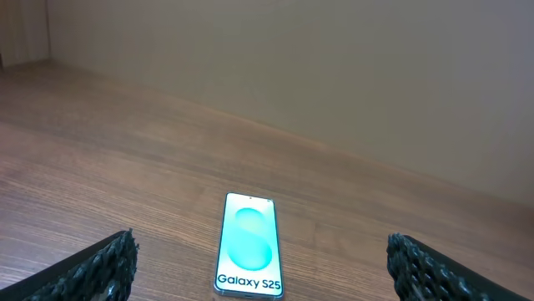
Distance, please: fingertips to the phone.
=> 216 millimetres.
